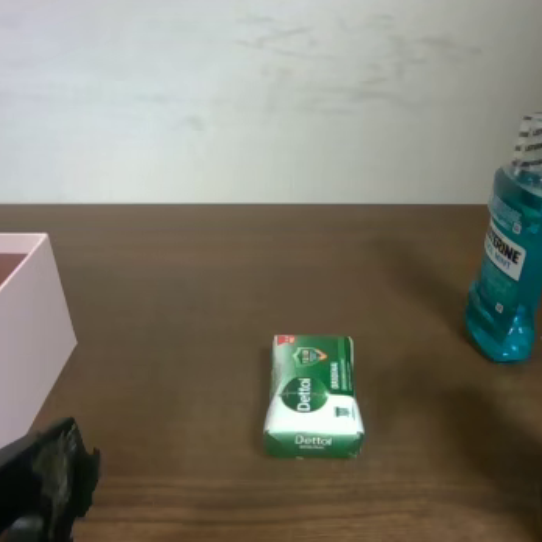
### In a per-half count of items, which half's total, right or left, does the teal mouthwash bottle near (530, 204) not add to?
left

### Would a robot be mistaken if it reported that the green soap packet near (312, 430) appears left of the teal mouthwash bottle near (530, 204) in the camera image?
no

